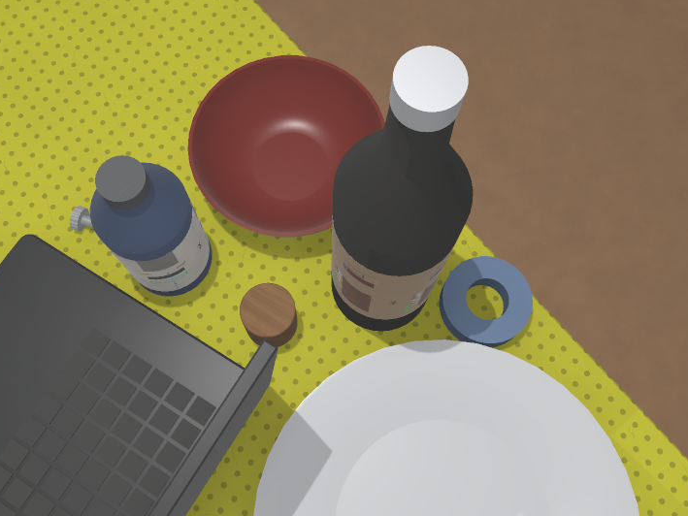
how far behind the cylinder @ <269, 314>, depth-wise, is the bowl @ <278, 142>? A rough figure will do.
83 millimeters.
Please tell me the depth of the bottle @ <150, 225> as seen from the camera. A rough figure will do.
468 millimeters.
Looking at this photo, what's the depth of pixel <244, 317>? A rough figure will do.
534 millimeters.
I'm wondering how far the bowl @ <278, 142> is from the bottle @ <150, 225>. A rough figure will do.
180 millimeters.
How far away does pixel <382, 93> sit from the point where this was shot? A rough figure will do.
1528 millimeters.
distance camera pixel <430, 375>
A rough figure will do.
553 millimeters.
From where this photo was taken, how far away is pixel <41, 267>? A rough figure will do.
573 millimeters.
